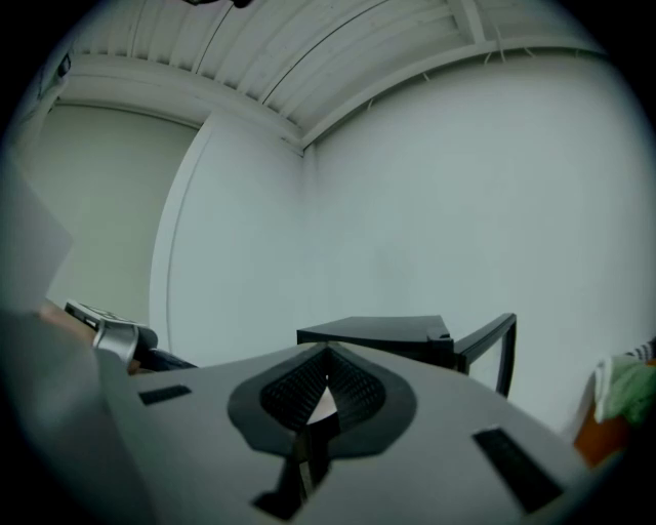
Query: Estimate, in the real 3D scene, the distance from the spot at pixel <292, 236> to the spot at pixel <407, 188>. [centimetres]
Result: roughly 90.7 cm
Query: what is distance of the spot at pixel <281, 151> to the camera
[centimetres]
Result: roughly 128.1 cm
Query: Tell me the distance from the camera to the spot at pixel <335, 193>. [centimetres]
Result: roughly 119.0 cm
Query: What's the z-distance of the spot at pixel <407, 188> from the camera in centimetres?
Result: roughly 83.9 cm
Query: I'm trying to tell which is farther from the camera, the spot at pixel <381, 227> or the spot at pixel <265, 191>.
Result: the spot at pixel <265, 191>
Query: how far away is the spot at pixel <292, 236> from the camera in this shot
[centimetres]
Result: roughly 123.5 cm
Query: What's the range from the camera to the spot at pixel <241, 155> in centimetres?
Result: roughly 97.7 cm
